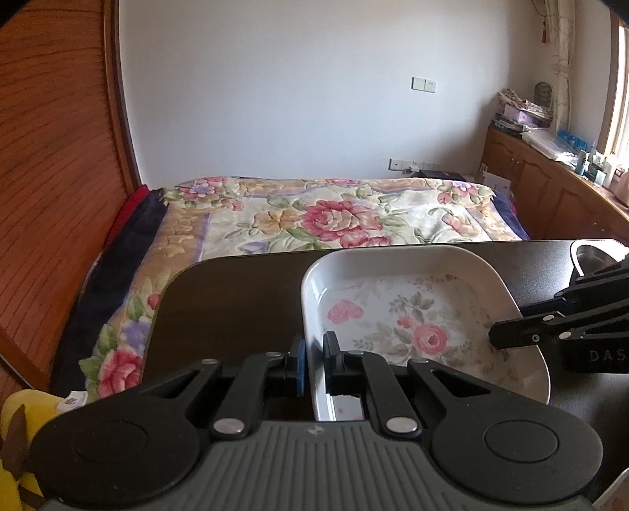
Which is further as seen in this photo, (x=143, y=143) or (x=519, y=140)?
(x=143, y=143)

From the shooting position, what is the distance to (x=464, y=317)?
18.5 cm

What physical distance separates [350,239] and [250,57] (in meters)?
1.300

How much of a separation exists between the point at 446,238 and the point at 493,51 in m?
1.614

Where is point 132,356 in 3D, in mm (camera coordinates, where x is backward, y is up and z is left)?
(-450, -158, 347)

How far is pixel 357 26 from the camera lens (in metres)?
1.208

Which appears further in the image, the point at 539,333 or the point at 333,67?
the point at 333,67

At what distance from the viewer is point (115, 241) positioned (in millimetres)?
649

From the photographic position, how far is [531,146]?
1.284 meters

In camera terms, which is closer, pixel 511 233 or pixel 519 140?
pixel 511 233

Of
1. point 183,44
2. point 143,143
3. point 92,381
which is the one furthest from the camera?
point 143,143

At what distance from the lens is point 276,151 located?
1716 millimetres

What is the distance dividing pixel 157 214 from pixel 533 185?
1.902 meters

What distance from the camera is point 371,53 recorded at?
1332 mm

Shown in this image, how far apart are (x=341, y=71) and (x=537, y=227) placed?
147.8cm

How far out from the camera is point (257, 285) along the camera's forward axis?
8.22 inches

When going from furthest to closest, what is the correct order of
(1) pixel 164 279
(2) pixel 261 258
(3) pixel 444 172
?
(3) pixel 444 172
(1) pixel 164 279
(2) pixel 261 258

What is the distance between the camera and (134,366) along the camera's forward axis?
440mm

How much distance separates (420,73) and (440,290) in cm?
181.9

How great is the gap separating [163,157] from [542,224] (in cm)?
239.9

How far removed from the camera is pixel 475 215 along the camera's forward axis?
1.006 metres

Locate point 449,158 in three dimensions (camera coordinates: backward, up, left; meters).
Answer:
(-1.816, 0.805, -0.935)

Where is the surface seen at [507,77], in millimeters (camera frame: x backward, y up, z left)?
(-1366, 1369, -1335)
